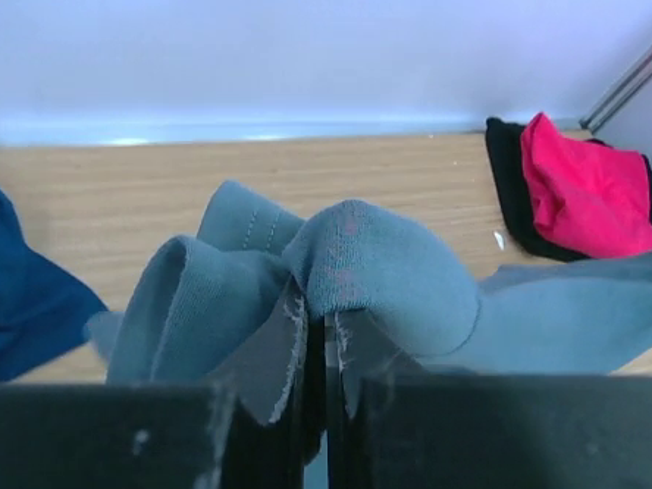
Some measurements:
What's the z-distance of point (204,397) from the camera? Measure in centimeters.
About 3.4 centimeters.
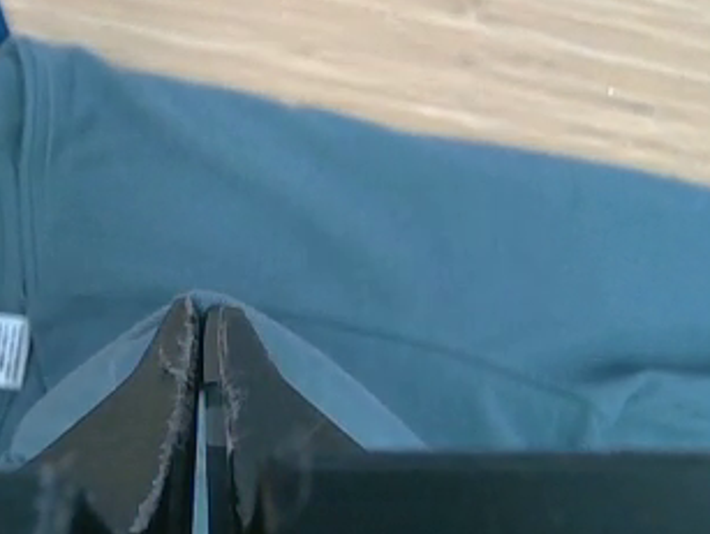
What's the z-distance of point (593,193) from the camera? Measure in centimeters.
About 40.5 centimeters.
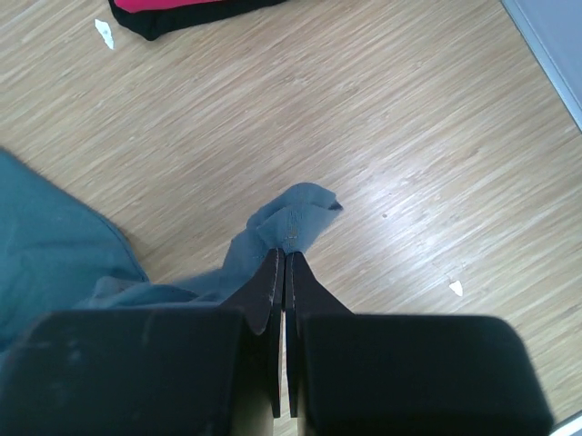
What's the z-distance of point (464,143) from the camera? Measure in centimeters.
About 30.5 centimeters.
